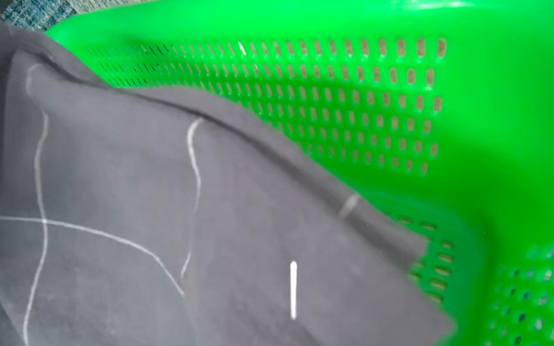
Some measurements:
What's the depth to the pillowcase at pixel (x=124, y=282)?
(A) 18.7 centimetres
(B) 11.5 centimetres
(B)
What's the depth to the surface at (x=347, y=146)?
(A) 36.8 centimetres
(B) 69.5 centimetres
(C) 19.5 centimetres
(C)
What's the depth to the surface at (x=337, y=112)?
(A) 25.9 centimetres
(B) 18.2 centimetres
(B)
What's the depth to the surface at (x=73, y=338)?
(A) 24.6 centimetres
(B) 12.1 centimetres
(B)
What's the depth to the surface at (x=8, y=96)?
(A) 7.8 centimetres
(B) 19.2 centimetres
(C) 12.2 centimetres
(C)
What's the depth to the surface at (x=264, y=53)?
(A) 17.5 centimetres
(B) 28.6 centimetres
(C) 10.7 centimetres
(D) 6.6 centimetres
(A)
